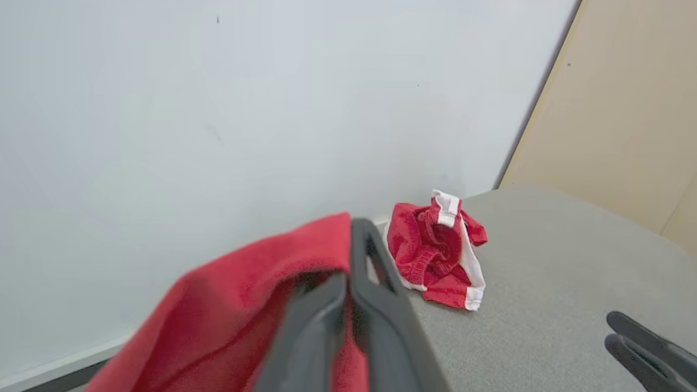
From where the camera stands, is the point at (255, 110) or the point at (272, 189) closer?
I'd say the point at (255, 110).

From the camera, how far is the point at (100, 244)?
Roughly 57.7 cm.

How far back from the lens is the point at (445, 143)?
It's about 122.8 cm away.

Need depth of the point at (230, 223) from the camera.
75.2 cm or so.

